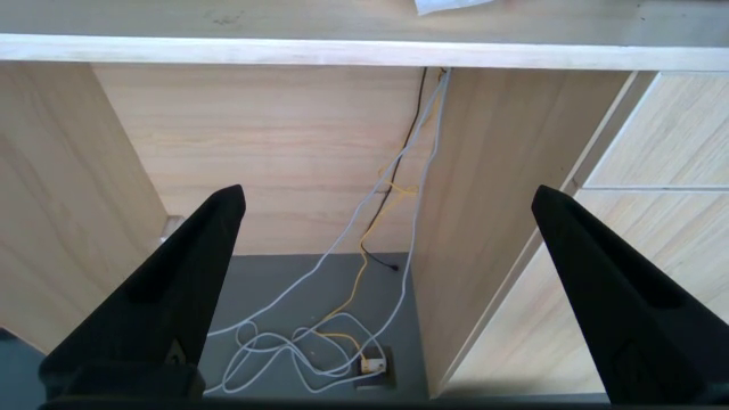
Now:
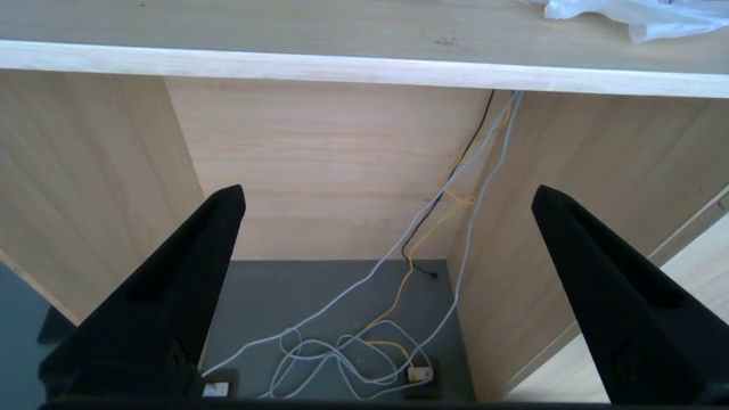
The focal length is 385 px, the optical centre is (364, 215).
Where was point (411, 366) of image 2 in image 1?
[363, 357]
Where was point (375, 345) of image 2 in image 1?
[329, 337]
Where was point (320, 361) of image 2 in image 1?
[274, 354]
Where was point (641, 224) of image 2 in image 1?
[526, 205]
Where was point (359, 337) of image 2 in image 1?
[314, 330]
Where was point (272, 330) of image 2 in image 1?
[230, 323]
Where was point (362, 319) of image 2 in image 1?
[320, 312]
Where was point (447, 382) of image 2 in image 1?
[399, 372]
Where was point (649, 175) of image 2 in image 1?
[531, 155]
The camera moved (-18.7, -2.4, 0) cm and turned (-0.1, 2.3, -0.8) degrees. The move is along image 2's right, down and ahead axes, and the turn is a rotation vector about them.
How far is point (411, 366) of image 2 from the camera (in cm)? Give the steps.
Same point in image 1: (363, 357)
Lens distortion: small
Corrected for the turn = (363, 357) rotated by (0.1, -2.3, 0.8) degrees = (346, 356)
Disparity in x = 346 - 411 = -65 px
Pixels from centre = 346 - 364 = -18 px
Depth = (focal length * move right - pixels from centre * move ahead) / disparity = (385 * (-18.7) - (-18) * 0) / (-65) = (-7199.5 - 0) / (-65) = -7199.5 / (-65) = 110.8 cm
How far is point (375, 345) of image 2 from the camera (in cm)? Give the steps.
Same point in image 1: (329, 337)
Lens distortion: small
Corrected for the turn = (329, 337) rotated by (0.1, -2.3, 0.8) degrees = (312, 336)
Disparity in x = 312 - 375 = -63 px
Pixels from centre = 312 - 364 = -52 px
Depth = (focal length * move right - pixels from centre * move ahead) / disparity = (385 * (-18.7) - (-52) * 0) / (-63) = (-7199.5 - 0) / (-63) = -7199.5 / (-63) = 114.3 cm
